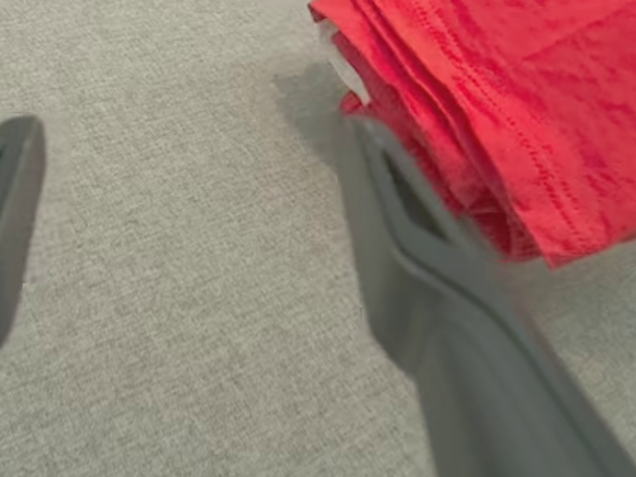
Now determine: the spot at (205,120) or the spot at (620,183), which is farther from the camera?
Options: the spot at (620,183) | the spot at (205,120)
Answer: the spot at (205,120)
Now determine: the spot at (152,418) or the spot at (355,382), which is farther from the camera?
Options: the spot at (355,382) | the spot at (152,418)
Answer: the spot at (355,382)
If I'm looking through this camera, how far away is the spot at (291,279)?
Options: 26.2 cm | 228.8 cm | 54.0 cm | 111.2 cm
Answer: 26.2 cm
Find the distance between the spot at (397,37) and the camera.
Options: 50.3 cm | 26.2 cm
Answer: 26.2 cm
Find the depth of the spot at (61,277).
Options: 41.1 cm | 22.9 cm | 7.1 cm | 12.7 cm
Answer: 22.9 cm
